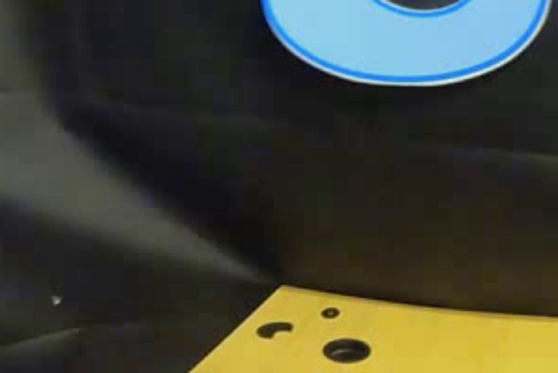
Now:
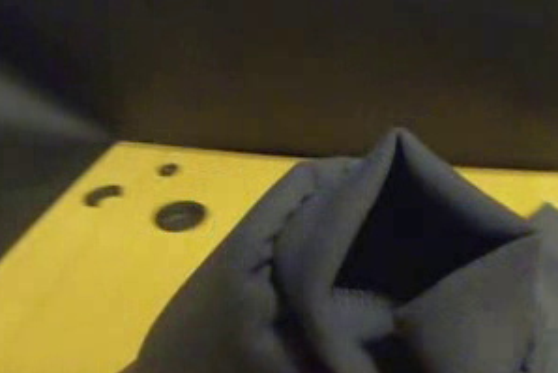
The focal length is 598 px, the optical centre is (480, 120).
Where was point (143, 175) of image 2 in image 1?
[309, 315]
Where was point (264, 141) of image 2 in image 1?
[416, 295]
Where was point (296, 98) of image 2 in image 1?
[452, 261]
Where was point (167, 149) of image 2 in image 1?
[327, 295]
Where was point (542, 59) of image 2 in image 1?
out of view
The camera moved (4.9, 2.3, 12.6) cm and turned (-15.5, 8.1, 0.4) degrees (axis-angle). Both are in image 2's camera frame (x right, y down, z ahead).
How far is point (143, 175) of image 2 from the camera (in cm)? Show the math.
In image 1: (309, 315)
Lens distortion: too large to triangulate
Estimated depth ≈ 54.9 cm
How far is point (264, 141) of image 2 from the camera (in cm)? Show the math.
In image 1: (416, 295)
Lens distortion: too large to triangulate
Estimated depth ≈ 58.1 cm
